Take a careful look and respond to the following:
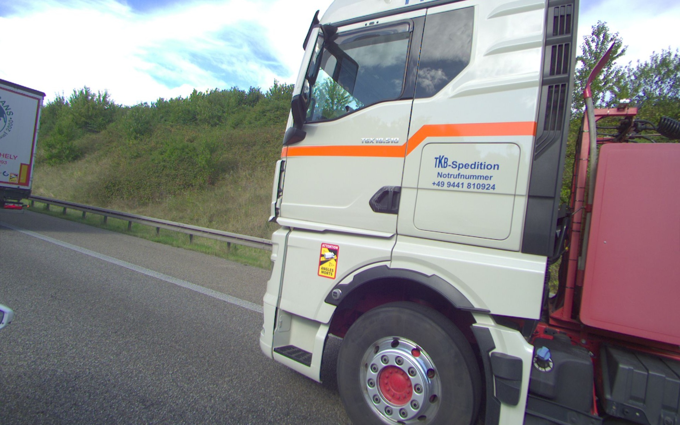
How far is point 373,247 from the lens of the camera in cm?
251

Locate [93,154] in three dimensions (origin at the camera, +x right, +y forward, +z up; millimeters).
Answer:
(-25557, 35999, 6727)

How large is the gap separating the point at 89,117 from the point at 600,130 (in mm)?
59091

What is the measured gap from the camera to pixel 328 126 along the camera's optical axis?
2790mm

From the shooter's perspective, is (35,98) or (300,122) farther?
(35,98)

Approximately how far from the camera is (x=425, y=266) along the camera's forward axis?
2.30 meters

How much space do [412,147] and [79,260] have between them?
7866 mm

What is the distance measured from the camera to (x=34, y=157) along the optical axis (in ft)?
33.3

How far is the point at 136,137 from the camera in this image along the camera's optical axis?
35602 millimetres

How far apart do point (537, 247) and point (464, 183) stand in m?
0.55

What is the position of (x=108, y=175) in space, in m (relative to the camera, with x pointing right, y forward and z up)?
(-16.13, 24.24, 3.08)

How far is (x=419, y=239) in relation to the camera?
7.85 ft

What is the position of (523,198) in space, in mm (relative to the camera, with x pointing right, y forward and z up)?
(1069, 2046, 133)

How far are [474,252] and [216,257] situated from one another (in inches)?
390

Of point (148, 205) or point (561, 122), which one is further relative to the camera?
point (148, 205)

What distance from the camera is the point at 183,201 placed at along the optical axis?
19.7 m

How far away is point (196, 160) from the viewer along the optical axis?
21.7m

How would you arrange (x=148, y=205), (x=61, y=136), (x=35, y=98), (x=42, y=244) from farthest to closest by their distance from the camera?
1. (x=61, y=136)
2. (x=148, y=205)
3. (x=35, y=98)
4. (x=42, y=244)

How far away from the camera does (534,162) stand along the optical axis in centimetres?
203

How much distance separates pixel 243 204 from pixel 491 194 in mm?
17474

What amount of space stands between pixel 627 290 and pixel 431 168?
4.27 ft

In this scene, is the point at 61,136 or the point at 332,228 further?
the point at 61,136

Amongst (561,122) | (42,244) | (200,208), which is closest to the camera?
(561,122)
